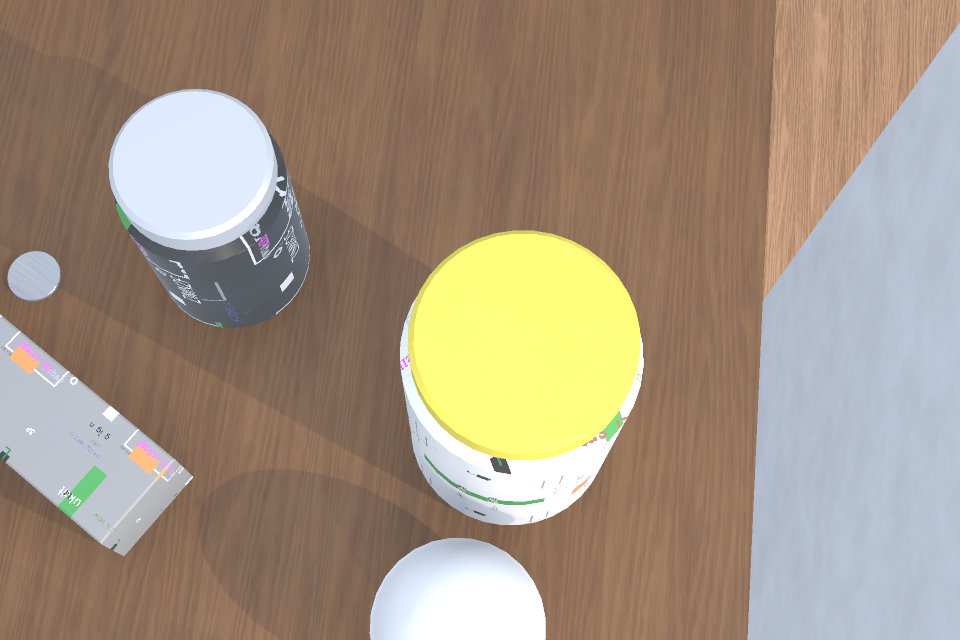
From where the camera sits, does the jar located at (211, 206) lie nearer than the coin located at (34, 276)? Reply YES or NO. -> YES
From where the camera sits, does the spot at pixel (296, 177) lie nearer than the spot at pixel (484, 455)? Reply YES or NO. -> NO
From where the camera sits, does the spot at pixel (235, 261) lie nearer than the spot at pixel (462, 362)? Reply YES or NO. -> NO
